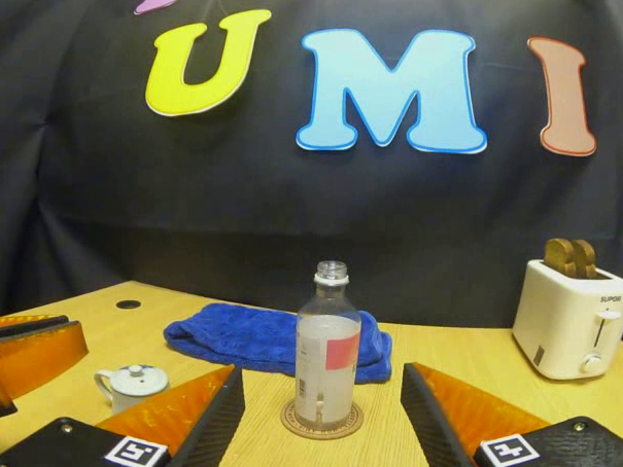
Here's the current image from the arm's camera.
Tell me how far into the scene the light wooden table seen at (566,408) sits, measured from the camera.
The photo places the light wooden table seen at (566,408) at a depth of 0.234 m.
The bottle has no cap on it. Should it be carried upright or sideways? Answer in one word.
Upright
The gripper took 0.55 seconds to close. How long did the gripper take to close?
0.55 seconds
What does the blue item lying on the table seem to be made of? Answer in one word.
Fabric
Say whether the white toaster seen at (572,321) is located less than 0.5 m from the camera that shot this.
Yep
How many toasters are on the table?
One toaster
